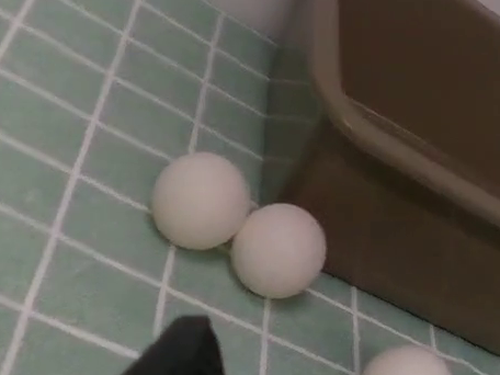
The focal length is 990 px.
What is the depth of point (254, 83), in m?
0.56
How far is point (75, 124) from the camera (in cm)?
43.1
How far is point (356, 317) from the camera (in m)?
0.46
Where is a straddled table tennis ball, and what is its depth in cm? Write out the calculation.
Position in the image: (202, 189)
Edge pixels: (153, 219), (245, 182)
Size in the image = sqrt((245 - 153)^2 + (219 - 182)^2) = 99 px
True size: about 4.0 cm
Depth = focal length * true size / size in the image = 990 * 4.0 / 99 = 40.0 cm
